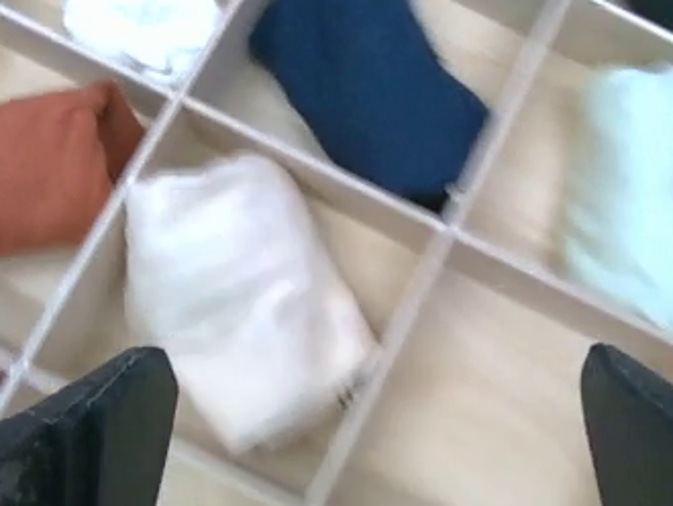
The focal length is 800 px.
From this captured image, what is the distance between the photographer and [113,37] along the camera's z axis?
313mm

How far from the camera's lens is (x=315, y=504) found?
266 mm

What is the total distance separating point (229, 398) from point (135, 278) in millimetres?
54

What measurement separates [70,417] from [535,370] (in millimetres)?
234

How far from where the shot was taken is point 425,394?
31.6 centimetres

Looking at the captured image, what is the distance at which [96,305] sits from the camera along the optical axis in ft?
1.012

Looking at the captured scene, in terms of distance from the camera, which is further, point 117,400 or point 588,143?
point 588,143

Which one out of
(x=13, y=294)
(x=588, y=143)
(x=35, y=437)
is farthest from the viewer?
(x=13, y=294)

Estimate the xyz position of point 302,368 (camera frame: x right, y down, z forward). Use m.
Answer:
(-0.011, 0.041, 0.284)

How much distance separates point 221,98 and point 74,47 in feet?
0.195

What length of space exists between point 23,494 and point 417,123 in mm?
213

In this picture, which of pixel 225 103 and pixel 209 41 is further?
pixel 225 103

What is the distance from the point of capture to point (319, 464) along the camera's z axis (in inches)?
12.11

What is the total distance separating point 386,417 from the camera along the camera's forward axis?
314 mm

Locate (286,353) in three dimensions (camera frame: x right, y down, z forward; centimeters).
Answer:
(-1.7, 3.6, 28.4)

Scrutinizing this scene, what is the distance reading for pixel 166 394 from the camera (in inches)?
6.35

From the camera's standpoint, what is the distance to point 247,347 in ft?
0.930

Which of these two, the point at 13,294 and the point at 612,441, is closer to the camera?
the point at 612,441

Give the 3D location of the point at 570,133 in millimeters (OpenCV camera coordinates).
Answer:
(100, -51, 335)

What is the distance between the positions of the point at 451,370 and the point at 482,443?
1.23 inches

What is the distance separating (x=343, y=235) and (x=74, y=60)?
0.122 m

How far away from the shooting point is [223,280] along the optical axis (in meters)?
0.284

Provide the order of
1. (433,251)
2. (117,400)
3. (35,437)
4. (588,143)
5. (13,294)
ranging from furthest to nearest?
(13,294)
(588,143)
(433,251)
(117,400)
(35,437)
